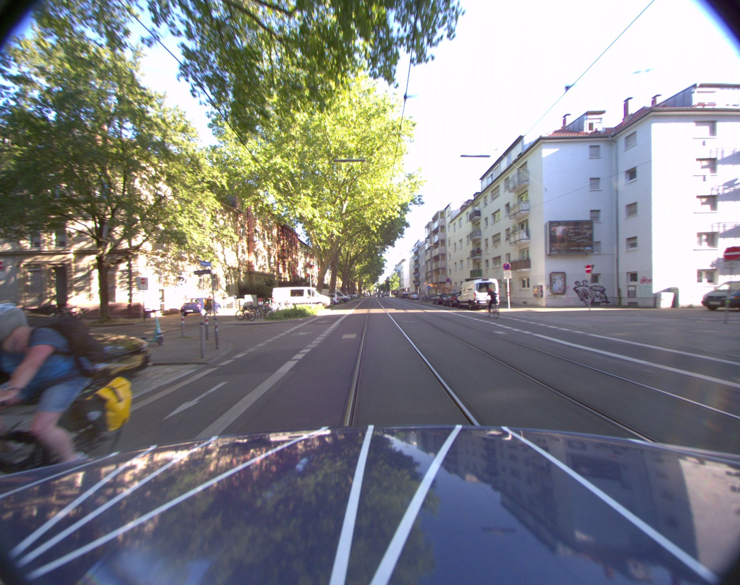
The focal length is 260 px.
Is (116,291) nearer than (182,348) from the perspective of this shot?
No

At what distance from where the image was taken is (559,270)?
72.6 ft

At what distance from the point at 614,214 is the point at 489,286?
12095mm

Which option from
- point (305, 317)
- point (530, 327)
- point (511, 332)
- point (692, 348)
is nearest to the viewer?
point (692, 348)

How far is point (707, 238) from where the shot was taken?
68.3 feet

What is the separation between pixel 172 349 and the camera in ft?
29.0

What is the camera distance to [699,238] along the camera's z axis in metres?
19.4

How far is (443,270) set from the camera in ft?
176

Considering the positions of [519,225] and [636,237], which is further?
[519,225]

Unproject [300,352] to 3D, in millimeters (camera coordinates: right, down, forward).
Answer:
(-2128, 1716, 7809)

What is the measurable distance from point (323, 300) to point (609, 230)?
85.1 ft

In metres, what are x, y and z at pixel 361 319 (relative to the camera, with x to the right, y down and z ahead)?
(-0.62, 1.49, 15.90)

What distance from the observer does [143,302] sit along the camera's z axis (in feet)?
63.7

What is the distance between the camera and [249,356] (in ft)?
25.5

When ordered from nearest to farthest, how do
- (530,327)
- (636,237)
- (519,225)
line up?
(530,327) → (636,237) → (519,225)

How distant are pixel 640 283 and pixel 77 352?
2935cm

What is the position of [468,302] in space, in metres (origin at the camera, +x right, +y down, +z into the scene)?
(8.42, 0.59, 22.44)

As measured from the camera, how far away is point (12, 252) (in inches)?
758

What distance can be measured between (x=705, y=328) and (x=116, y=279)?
33373mm

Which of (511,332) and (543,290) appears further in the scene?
(543,290)

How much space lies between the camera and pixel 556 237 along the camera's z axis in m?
21.7

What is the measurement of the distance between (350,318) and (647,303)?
2230 cm

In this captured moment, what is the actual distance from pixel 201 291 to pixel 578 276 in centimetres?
3530
